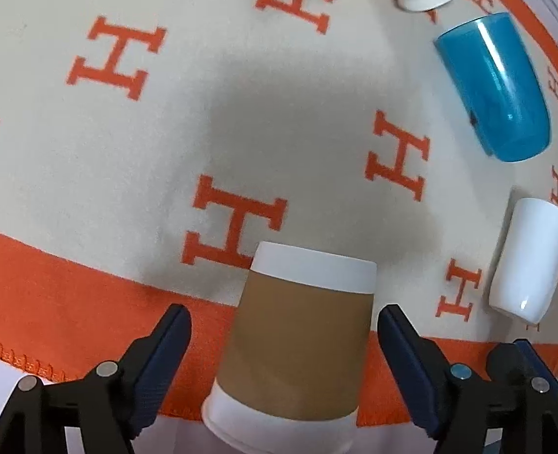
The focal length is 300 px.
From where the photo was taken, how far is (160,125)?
0.131 m

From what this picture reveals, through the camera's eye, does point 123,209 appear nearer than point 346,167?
Yes

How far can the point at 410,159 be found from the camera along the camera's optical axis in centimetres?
17.0

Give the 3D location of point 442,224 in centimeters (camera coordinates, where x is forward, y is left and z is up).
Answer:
(18.1, -10.9, 0.2)

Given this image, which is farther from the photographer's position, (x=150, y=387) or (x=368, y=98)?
(x=368, y=98)

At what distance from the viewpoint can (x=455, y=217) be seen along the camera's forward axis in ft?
0.606

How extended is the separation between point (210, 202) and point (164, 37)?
92 mm

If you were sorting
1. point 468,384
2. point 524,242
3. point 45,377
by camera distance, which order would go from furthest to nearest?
point 524,242, point 45,377, point 468,384

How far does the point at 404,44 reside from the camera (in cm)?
16.5

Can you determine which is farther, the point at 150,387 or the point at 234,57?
the point at 234,57

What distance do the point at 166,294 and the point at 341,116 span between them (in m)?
0.130

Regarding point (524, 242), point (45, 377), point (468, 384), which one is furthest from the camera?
point (524, 242)

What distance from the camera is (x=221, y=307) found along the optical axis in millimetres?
146

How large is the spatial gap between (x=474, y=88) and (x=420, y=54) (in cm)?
4.5

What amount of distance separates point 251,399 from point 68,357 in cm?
10.8

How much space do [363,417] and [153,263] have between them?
6.81 inches

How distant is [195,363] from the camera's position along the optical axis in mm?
144

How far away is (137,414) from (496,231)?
0.859 ft

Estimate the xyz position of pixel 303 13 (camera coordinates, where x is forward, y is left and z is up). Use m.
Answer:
(0.145, -0.014, 0.125)

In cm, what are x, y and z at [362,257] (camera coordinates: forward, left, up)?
(16.5, -4.7, -1.7)

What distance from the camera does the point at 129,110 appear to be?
126 mm

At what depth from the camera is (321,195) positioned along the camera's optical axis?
0.511 feet

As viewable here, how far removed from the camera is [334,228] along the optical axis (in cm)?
15.9
